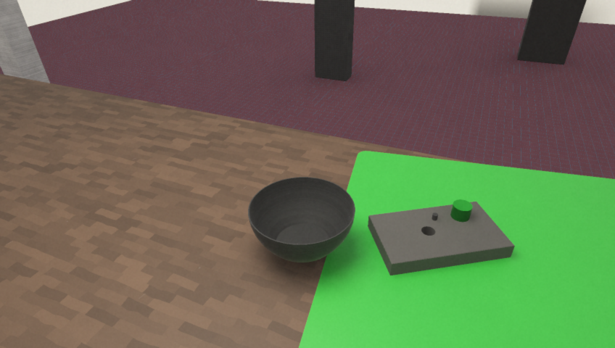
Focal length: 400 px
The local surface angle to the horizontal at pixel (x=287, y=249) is 81°.
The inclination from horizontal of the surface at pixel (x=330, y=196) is 71°.
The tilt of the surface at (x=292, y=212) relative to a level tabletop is 52°.
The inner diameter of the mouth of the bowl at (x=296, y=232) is 110 mm.
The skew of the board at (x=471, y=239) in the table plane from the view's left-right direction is 10°.
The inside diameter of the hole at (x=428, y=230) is 15 mm.
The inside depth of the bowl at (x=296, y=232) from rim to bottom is 50 mm.
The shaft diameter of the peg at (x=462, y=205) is 21 mm.
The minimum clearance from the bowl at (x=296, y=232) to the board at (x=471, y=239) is 36 mm.
